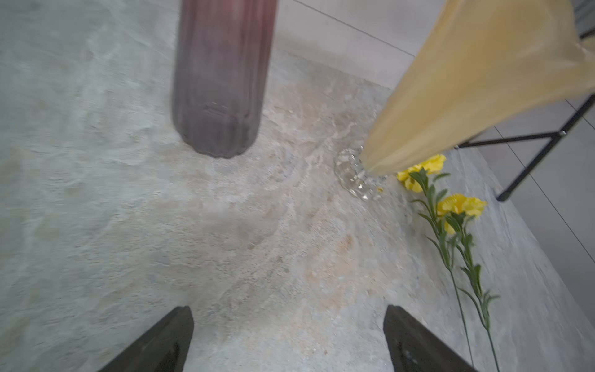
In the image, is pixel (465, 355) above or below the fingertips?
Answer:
below
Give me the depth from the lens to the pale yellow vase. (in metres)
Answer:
approximately 0.145 m
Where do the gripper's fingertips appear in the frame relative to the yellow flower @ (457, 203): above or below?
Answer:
below
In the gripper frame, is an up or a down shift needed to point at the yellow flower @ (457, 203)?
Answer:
down
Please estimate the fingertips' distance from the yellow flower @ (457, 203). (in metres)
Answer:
approximately 0.359 m
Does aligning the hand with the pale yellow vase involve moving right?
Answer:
yes
